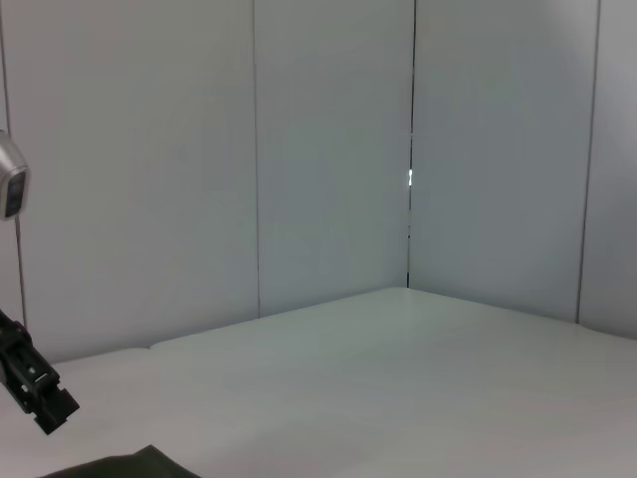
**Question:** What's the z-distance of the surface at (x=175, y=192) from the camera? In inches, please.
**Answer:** 38 in, roughly.

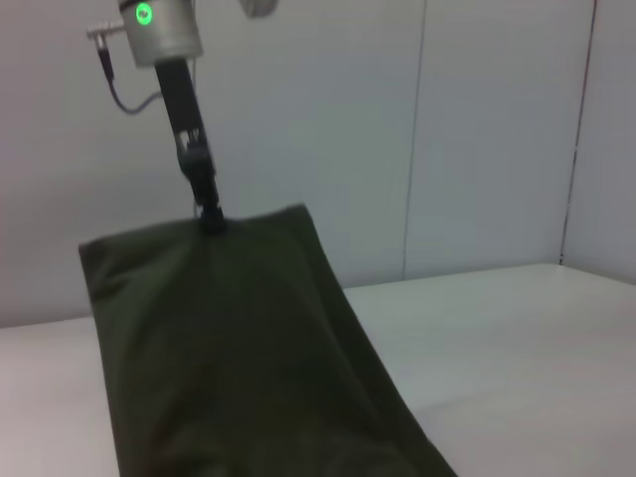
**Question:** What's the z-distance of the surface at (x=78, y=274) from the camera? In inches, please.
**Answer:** 33 in, roughly.

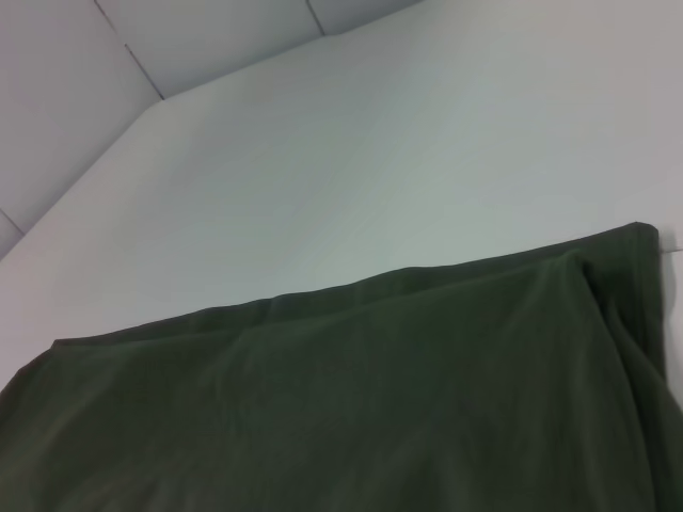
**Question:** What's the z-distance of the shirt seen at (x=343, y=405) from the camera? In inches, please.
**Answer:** 15 in, roughly.

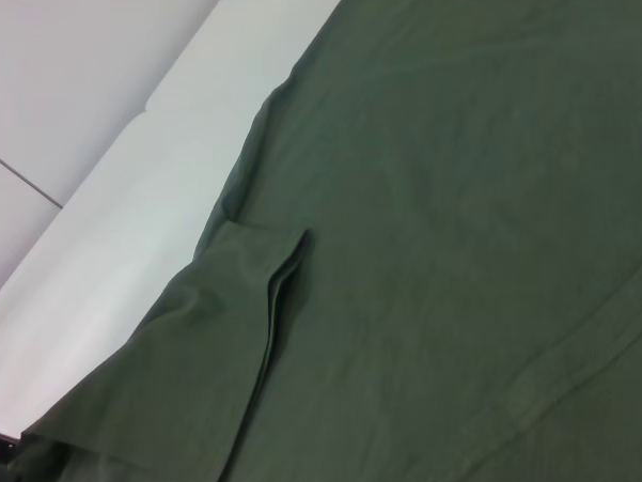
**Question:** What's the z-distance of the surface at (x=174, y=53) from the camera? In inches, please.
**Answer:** 36 in, roughly.

